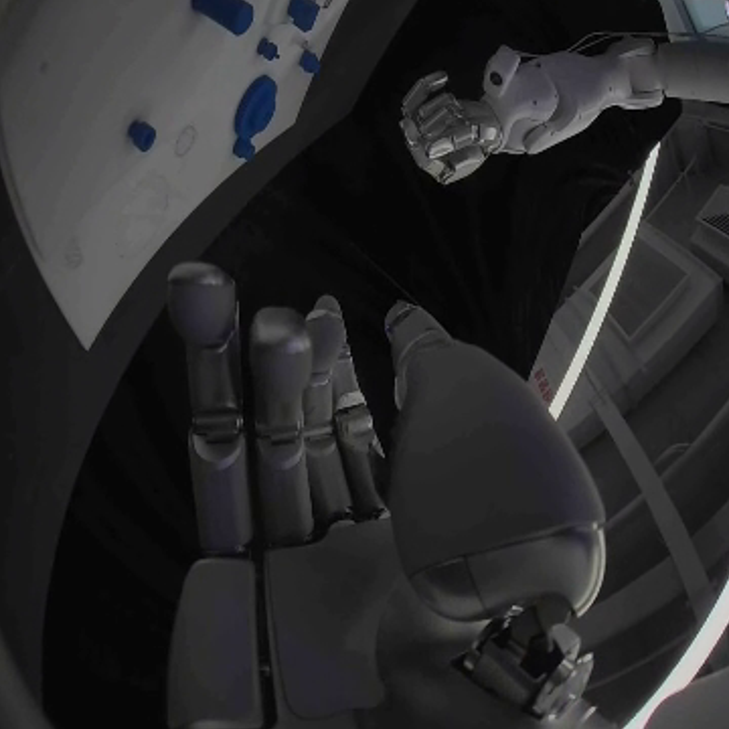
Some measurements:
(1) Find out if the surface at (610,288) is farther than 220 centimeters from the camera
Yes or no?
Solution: no
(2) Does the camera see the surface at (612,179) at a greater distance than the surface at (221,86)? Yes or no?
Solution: yes
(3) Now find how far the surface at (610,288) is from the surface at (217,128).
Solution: 189.0 centimeters
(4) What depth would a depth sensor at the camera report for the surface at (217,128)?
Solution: 20.0 centimeters
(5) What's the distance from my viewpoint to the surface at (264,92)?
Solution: 21.7 centimeters
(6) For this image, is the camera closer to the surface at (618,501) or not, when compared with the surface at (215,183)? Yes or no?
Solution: no
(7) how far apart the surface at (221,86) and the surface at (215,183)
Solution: 10.8 centimeters
